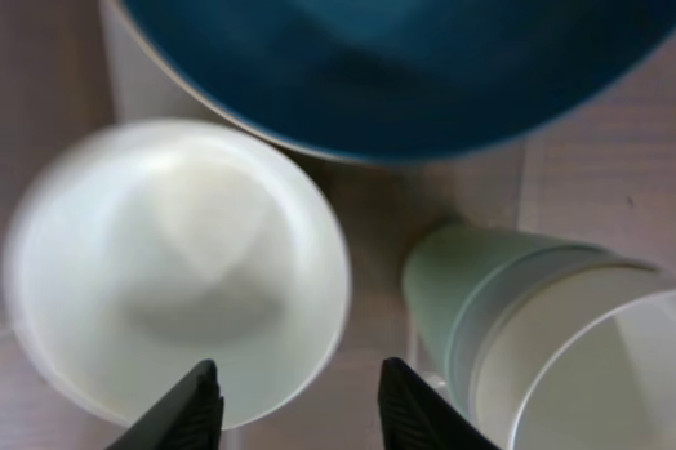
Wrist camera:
Is the white bowl at (176, 268) still farther away than 6.9 centimeters along the line the tool tip is pointing?
Yep
hmm, the white bowl at (176, 268)... left of my hand or right?
Left
